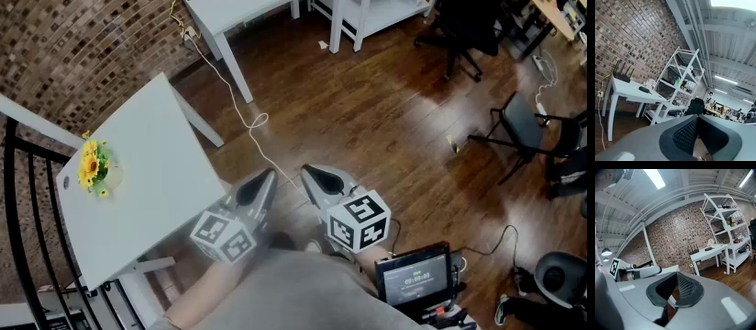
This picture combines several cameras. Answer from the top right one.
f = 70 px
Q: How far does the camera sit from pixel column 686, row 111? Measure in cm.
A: 204.6 cm.
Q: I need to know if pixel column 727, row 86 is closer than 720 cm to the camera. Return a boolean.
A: True
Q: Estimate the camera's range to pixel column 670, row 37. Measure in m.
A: 1.503 m.
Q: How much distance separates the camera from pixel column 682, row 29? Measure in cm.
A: 161.5 cm.
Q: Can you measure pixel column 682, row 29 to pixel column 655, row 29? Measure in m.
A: 0.803 m.
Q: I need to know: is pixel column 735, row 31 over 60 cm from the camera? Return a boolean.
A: True
